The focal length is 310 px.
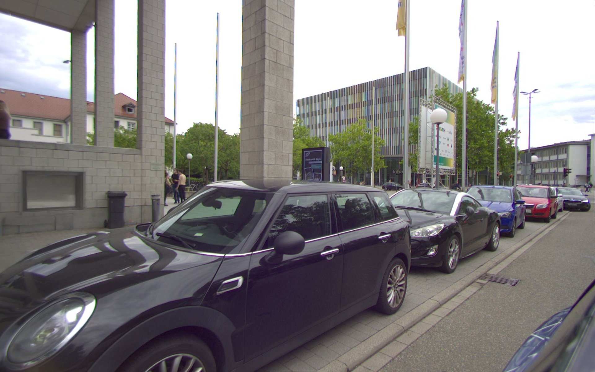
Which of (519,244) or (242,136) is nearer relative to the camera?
(242,136)

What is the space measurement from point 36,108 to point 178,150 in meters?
49.1

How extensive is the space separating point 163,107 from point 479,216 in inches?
341

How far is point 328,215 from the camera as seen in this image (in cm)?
402

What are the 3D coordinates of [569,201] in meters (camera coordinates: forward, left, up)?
(19.34, -17.34, -1.19)

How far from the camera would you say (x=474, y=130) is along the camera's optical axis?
33233mm

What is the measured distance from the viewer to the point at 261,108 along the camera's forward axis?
193 inches

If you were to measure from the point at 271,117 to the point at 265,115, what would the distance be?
12cm

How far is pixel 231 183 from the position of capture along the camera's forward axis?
2825 mm

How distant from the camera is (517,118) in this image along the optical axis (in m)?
20.3

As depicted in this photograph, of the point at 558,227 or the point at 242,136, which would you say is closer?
the point at 242,136

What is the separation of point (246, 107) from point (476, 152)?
32.6 meters

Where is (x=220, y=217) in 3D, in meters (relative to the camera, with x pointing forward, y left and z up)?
(3.53, 0.84, -0.39)

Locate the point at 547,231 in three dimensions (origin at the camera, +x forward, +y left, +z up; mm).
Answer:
(10353, -8542, -1571)

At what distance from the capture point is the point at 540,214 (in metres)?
12.5

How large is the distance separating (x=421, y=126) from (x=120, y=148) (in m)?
13.0

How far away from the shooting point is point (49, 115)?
183ft

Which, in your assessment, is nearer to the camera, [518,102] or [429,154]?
[429,154]

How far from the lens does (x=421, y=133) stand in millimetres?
15101

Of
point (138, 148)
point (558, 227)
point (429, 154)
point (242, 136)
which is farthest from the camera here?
point (429, 154)

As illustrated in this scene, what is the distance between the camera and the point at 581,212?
1805 cm

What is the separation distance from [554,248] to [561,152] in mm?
95957

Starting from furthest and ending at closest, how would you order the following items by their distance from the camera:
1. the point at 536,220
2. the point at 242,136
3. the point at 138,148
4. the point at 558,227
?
the point at 536,220 > the point at 558,227 > the point at 138,148 > the point at 242,136
